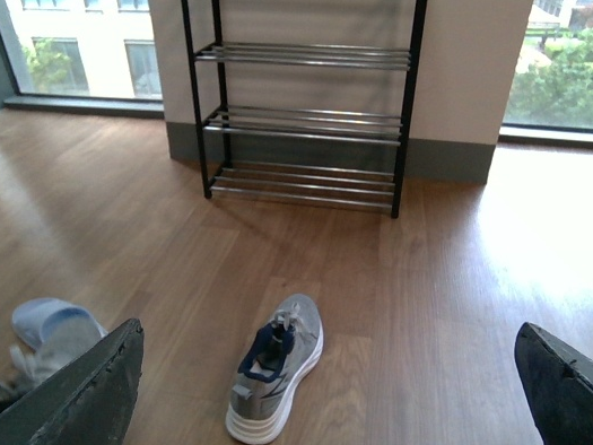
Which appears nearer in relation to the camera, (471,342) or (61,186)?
(471,342)

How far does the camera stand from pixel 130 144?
145.8 cm

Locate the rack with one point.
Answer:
(304, 83)

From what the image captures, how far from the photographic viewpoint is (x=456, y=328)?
0.795m

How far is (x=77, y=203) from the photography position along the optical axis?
1.125 meters

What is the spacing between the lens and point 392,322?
0.804 m

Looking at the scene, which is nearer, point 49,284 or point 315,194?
point 49,284

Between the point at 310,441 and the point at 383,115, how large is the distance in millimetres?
885

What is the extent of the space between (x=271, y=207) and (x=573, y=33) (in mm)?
1182

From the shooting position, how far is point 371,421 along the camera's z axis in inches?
25.17

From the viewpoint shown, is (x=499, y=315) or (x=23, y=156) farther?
(x=23, y=156)

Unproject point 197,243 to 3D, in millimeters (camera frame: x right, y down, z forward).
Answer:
(-221, 47, 1001)

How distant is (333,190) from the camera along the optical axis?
1200mm

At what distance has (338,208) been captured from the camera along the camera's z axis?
1.148 meters

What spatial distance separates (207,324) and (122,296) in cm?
18.7

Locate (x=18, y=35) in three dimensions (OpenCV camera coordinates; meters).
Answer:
(-1.157, -0.778, 1.865)

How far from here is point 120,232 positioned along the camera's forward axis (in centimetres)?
103.1

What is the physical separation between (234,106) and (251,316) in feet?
2.326
